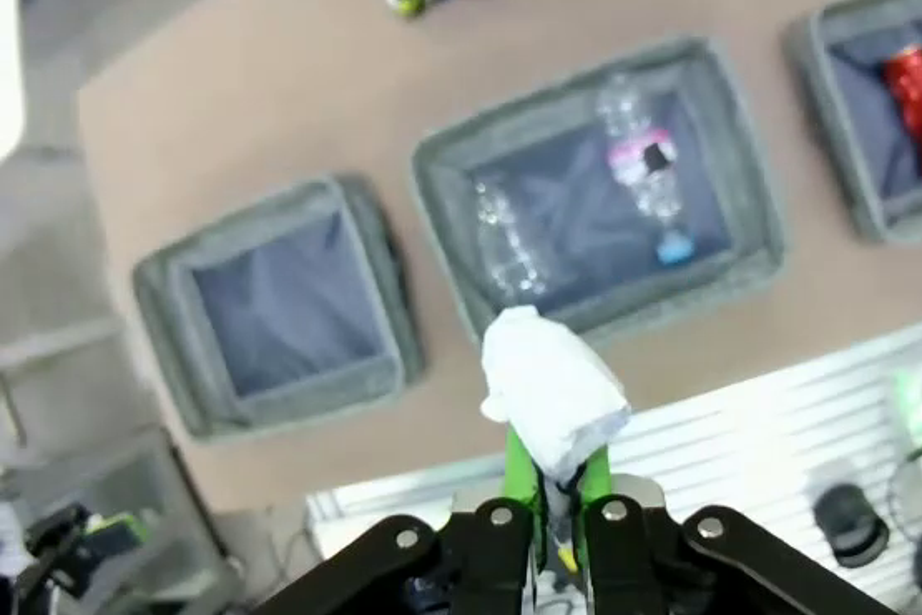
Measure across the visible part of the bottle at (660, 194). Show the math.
True size ~ 16.9 cm
Edges: (606, 84), (691, 255)
Apparent size = sqrt((691 - 606)**2 + (255 - 84)**2) = 191 px
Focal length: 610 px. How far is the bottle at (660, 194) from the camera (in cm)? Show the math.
Distance = focal length * true size / apparent size = 610 * 16.9 / 191 = 54.0 cm
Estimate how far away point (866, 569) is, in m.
0.737
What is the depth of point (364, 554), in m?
0.098
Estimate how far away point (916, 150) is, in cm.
51.0
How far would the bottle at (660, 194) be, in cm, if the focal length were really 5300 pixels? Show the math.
Distance = focal length * true size / apparent size = 5300 * 16.9 / 191 = 469.0 cm
